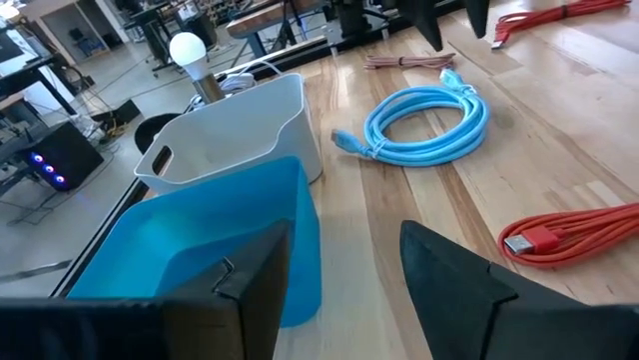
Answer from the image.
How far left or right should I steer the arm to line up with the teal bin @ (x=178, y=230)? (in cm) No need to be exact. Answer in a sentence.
The side-to-side move that centers the gripper on the teal bin @ (x=178, y=230) is 16 centimetres to the left.

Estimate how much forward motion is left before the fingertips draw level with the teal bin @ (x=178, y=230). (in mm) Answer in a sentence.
Looking down the gripper's axis, the fingertips are behind the teal bin @ (x=178, y=230) by 201 millimetres.

